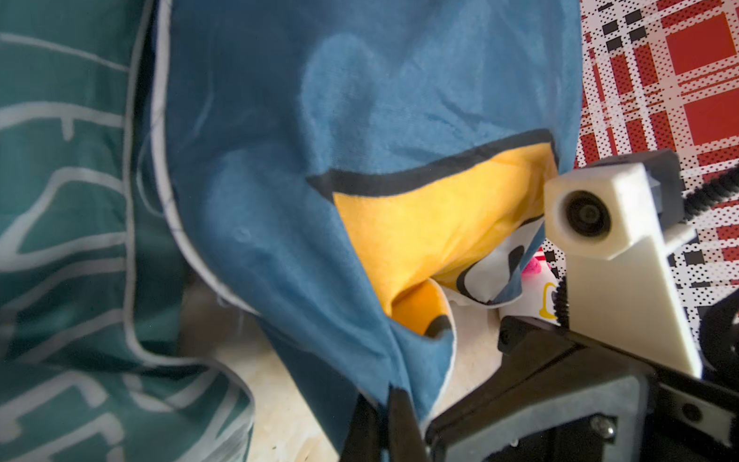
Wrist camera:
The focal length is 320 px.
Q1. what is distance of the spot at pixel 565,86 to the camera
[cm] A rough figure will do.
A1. roughly 16 cm

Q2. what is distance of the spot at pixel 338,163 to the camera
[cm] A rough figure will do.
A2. roughly 8 cm

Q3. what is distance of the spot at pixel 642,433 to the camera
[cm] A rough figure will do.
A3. roughly 11 cm

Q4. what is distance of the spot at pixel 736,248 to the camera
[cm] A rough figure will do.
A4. roughly 45 cm

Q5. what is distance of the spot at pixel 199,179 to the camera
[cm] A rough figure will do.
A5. roughly 8 cm

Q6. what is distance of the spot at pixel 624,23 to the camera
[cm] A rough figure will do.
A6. roughly 53 cm

